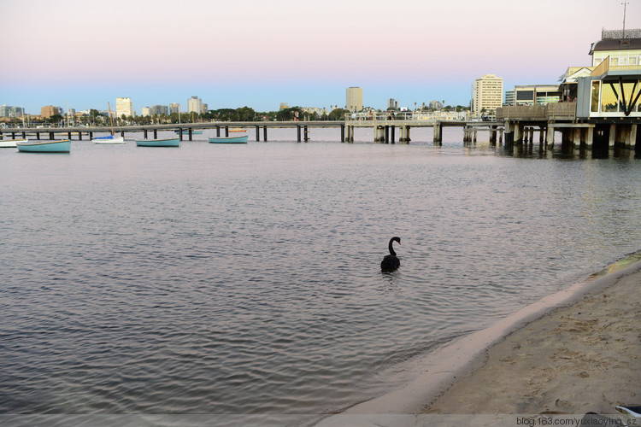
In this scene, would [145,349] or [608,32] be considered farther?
[608,32]

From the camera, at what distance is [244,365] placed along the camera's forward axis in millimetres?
9547

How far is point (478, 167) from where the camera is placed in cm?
5219

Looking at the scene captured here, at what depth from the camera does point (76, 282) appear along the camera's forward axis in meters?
14.8

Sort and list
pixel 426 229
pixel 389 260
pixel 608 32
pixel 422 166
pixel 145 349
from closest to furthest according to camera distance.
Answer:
pixel 145 349, pixel 389 260, pixel 426 229, pixel 422 166, pixel 608 32

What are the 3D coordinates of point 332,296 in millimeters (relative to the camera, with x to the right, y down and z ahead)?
(299, 2012, 13258)

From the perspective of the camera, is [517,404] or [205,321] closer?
[517,404]

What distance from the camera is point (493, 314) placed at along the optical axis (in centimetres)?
1188

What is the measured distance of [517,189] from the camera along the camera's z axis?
34.7 meters

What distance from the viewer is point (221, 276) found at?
15188mm

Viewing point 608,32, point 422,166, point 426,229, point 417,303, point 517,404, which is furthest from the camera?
point 608,32

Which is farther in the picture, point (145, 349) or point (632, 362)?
point (145, 349)

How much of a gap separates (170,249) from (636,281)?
44.5ft

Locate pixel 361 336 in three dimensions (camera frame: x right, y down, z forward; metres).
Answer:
(0.82, 2.42, 10.82)

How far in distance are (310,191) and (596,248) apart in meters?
20.2

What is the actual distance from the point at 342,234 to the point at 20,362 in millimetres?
12700

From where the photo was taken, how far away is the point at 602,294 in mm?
12031

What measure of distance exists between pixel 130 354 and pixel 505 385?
6.53 metres

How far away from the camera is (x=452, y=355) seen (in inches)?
380

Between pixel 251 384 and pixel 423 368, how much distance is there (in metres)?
2.86

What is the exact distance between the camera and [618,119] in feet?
196

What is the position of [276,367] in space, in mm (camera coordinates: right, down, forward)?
(-754, 2643, 9406)

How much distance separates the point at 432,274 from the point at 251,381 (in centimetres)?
755
